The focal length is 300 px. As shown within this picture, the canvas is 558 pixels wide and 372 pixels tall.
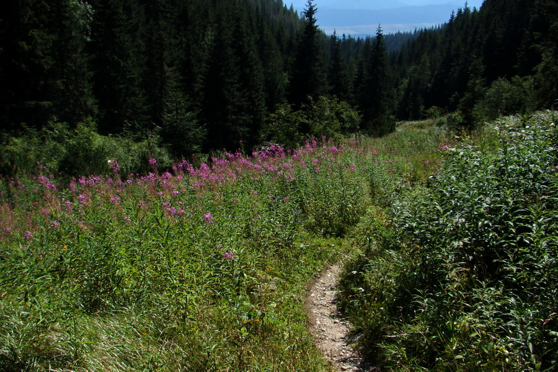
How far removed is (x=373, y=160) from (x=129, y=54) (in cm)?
2863

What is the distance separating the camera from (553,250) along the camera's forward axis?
8.75 feet

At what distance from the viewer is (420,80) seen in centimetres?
6962

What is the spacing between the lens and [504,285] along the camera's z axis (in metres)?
2.92

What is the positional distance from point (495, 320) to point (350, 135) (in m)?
15.2

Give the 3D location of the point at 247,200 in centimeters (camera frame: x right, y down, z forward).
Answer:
(-57, 27, 549)

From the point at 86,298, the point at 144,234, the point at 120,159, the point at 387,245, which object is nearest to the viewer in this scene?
the point at 86,298

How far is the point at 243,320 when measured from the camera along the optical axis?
9.51 ft

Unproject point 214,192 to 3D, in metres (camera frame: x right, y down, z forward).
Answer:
(-1.30, 0.13, 5.98)

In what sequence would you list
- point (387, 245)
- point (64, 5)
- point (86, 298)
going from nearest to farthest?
point (86, 298), point (387, 245), point (64, 5)

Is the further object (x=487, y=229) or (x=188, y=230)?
(x=188, y=230)

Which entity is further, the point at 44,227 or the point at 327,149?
the point at 327,149

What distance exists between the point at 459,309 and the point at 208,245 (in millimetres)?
2819

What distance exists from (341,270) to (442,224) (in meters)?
2.09

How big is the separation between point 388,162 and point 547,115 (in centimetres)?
380

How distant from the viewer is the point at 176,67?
1265 inches

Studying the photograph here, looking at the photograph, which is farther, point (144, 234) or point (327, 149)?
point (327, 149)

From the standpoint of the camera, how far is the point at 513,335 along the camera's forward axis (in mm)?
2426

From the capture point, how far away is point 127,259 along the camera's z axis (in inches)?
129

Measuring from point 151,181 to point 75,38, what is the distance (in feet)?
71.2

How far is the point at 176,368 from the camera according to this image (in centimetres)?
238

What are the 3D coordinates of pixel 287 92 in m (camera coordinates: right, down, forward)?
(0.85, -9.53, 30.52)

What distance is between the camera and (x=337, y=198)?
659cm
